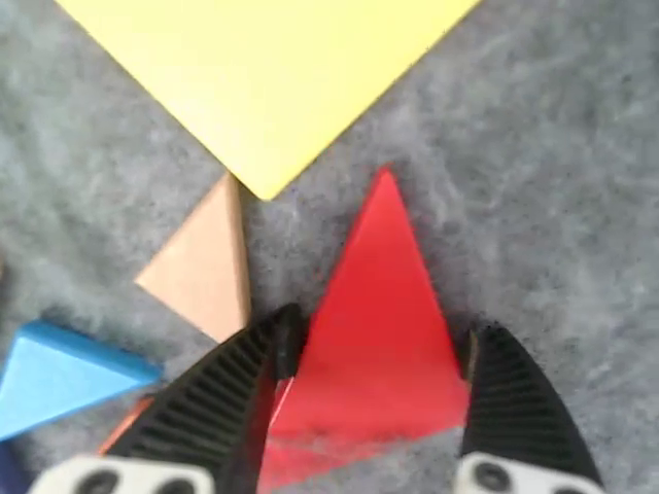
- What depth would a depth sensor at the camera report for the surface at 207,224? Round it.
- roughly 10 cm
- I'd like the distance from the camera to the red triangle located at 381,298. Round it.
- roughly 11 cm
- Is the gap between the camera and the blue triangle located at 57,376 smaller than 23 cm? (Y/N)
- Y
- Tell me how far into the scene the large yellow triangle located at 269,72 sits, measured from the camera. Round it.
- roughly 9 cm
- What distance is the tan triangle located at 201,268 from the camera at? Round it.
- roughly 11 cm
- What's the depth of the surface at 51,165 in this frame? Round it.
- roughly 10 cm
